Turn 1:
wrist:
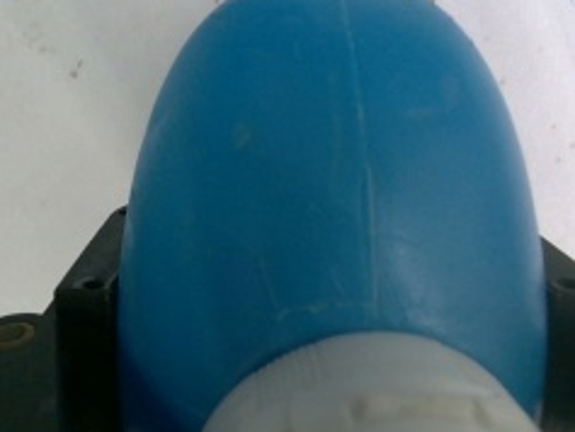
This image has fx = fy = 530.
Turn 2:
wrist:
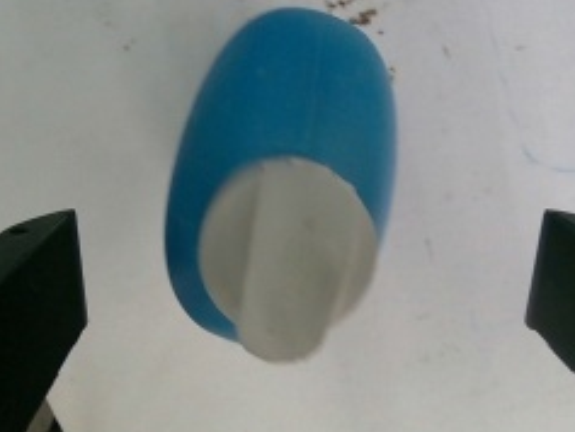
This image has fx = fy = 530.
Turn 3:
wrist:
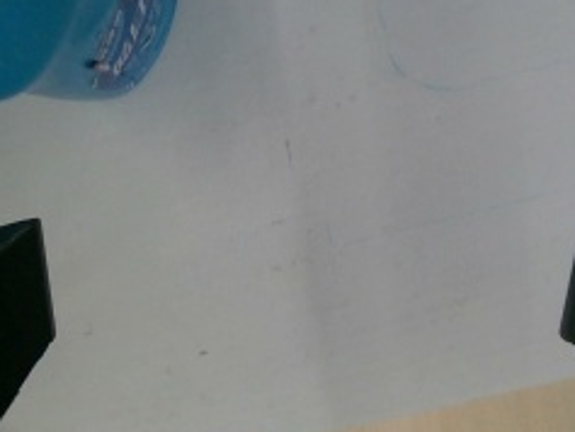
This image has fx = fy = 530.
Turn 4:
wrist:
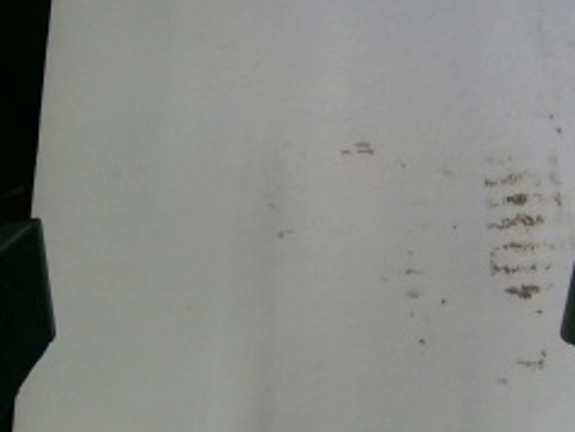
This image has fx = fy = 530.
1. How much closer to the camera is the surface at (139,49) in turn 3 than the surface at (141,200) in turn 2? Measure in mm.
61 mm
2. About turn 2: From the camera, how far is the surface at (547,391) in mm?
329 mm
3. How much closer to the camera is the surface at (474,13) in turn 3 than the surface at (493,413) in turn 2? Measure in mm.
48 mm
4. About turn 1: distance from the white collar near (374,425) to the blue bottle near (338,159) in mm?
35 mm
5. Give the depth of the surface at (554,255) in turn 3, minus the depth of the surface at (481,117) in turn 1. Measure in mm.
241 mm
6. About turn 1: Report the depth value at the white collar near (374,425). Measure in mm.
51 mm
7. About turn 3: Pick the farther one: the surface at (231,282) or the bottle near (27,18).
the surface at (231,282)
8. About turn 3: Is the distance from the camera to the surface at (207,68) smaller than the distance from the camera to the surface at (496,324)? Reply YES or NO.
YES
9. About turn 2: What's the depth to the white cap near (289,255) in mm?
90 mm
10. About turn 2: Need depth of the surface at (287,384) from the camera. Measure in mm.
313 mm
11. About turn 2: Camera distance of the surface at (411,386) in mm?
320 mm
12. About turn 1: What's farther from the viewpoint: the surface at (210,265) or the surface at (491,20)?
the surface at (491,20)
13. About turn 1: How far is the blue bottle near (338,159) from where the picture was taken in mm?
72 mm
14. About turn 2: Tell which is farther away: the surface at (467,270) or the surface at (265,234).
the surface at (467,270)
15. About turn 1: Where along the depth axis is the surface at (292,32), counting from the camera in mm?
79 mm
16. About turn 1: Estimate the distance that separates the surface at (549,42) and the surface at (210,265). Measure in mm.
198 mm
